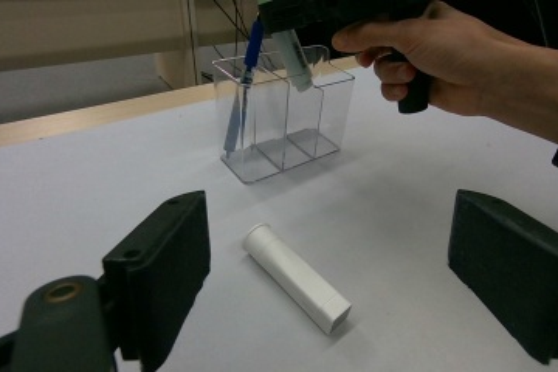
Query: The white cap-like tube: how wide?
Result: 0.9 inches
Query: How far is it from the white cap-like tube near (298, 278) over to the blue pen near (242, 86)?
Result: 5.9 inches
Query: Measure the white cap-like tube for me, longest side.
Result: 3.5 inches
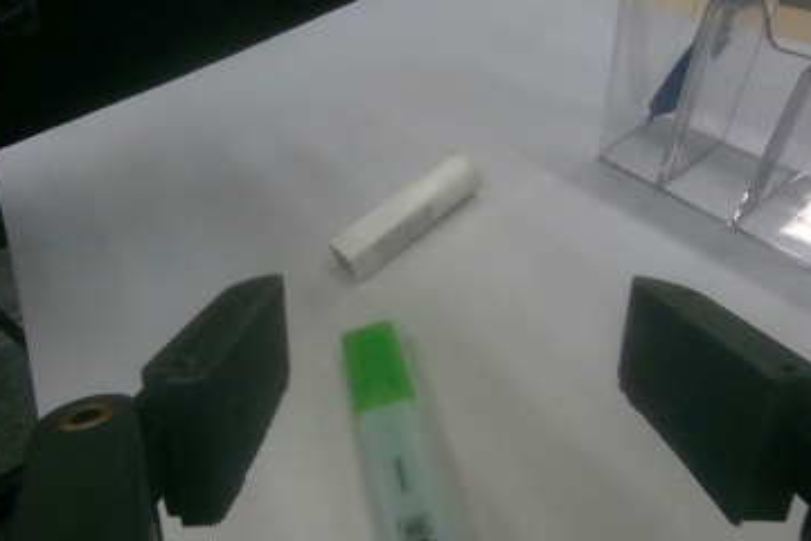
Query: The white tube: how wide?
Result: 1.0 inches
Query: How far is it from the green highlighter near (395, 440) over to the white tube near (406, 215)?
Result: 4.5 inches
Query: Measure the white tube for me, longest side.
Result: 3.6 inches
